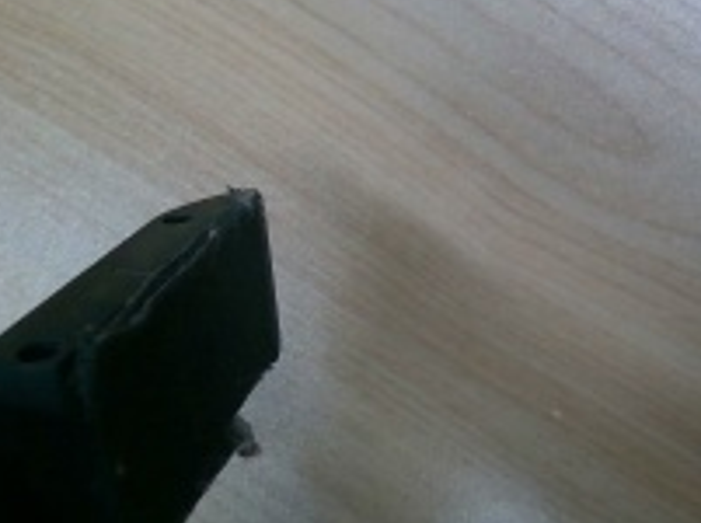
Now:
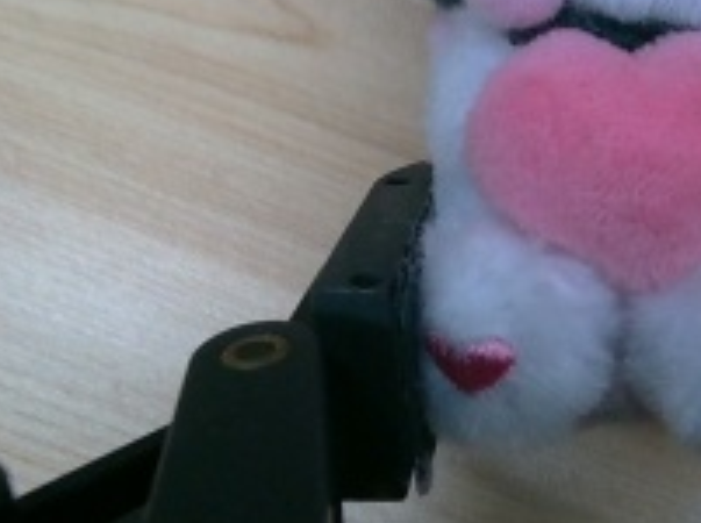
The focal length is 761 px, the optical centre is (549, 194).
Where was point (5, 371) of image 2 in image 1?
out of view
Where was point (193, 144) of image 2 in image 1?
out of view
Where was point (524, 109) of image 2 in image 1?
out of view
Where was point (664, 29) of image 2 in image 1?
out of view
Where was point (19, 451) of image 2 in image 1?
out of view
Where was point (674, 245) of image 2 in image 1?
out of view
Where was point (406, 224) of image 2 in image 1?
on the gripper
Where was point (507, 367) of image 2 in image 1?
out of view
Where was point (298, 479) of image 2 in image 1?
on the gripper
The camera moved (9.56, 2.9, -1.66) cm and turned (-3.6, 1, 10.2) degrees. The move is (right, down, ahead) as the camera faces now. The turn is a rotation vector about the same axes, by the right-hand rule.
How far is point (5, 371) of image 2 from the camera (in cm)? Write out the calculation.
Same point in image 1: out of view, so can't triangulate
Depth ≈ 12.6 cm
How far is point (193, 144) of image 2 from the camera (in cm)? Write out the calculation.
Same point in image 1: out of view, so can't triangulate
Depth ≈ 13.0 cm
